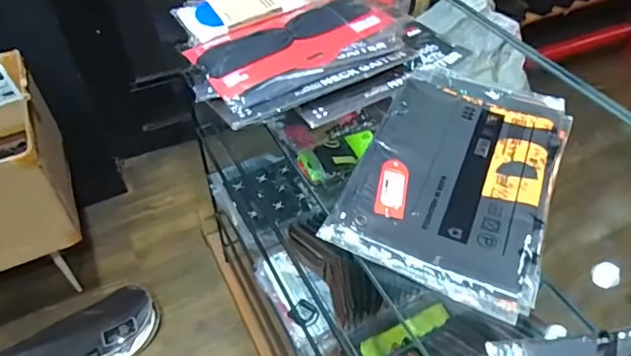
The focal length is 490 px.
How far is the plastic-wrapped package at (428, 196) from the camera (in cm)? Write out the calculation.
Edges: (337, 199), (538, 291)
Actual size: about 23.4 cm
Size in pixels = sqrt((538 - 337)^2 + (291 - 199)^2) = 221 px
Distance from the camera = focal length * actual size / size in pixels = 490 * 23.4 / 221 = 51.9 cm
